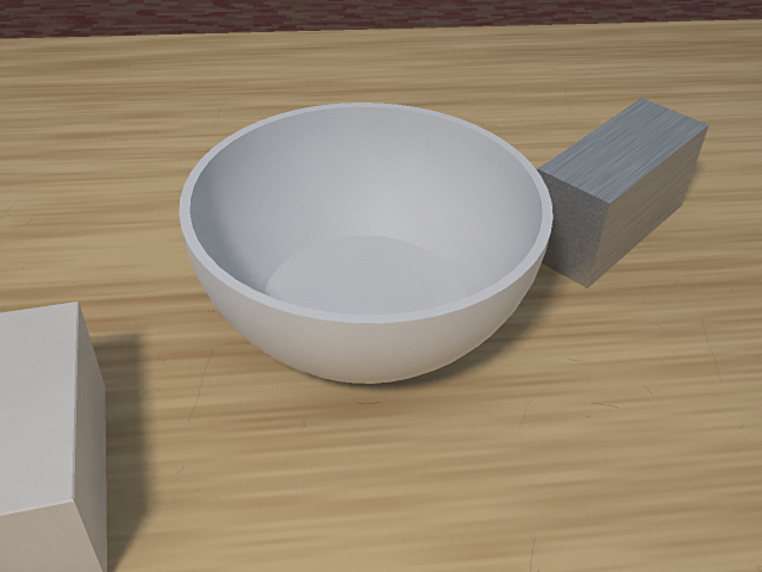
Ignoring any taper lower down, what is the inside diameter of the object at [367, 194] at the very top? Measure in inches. 5.0 inches
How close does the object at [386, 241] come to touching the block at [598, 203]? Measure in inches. 0.5 inches
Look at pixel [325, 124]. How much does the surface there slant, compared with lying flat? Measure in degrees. 86 deg
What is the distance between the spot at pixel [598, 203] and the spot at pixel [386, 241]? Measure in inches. 3.6 inches
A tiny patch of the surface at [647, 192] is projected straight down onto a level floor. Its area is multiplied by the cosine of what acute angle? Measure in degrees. 90 deg
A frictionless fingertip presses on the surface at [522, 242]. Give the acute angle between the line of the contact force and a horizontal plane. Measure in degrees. 18 deg
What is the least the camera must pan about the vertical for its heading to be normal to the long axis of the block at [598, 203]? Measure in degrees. 47 deg
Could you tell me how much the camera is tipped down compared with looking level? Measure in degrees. 42 deg
